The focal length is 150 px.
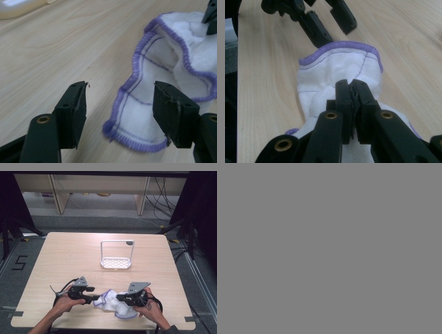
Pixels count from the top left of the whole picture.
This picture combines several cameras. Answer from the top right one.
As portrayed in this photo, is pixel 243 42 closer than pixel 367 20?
Yes

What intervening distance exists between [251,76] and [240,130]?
0.230ft

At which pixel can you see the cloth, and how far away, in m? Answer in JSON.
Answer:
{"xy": [342, 64], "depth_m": 0.130}

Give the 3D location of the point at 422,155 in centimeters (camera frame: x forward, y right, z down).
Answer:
(4.6, 2.8, 2.3)

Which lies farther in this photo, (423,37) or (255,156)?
(423,37)

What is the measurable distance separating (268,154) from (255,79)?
16.5 centimetres

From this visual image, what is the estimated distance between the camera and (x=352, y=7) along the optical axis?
0.286 meters

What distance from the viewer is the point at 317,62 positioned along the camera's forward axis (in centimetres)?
13.7

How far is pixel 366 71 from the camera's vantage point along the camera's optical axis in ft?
0.410

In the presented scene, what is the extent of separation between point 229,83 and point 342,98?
0.327 m

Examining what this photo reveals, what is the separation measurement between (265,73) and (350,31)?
0.128m

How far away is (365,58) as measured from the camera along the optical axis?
0.130m

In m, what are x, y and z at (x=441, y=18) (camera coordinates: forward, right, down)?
(0.259, 0.193, -0.113)

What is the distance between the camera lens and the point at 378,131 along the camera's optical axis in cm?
6.3

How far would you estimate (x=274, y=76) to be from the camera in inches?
7.67

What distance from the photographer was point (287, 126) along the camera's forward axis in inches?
6.18

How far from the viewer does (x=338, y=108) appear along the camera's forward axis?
7.6 centimetres

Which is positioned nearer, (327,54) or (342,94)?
(342,94)
